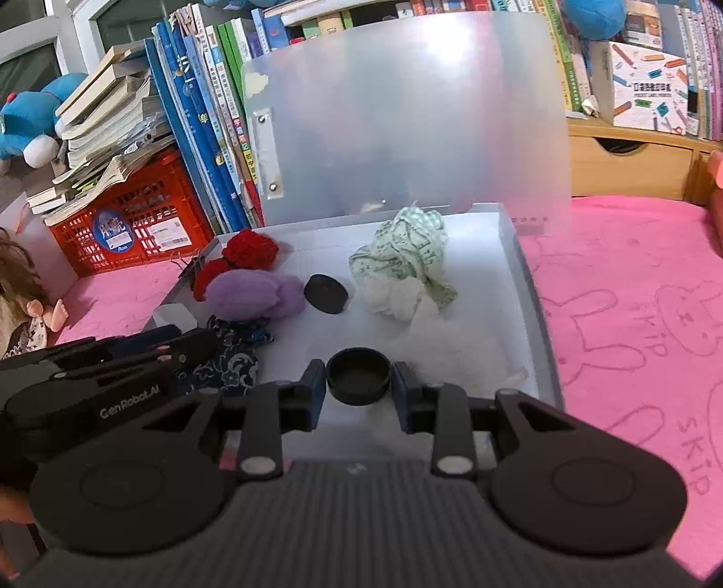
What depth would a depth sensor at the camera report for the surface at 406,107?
28.2 cm
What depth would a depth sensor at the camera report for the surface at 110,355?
17.3 cm
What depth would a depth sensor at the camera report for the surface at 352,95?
28.9 cm
